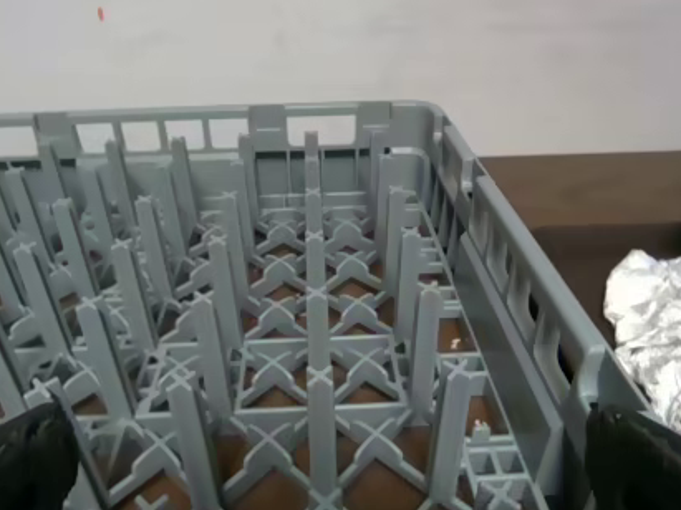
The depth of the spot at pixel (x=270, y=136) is 0.459m.
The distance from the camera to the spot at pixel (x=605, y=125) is 0.612m.
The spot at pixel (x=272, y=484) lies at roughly 0.258m from the camera.
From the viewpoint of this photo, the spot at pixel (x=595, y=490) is 0.092m away.
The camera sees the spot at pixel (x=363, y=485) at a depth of 0.256m.
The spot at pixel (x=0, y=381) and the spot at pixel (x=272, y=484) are 0.144m apart.
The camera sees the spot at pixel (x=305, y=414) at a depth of 0.273m.
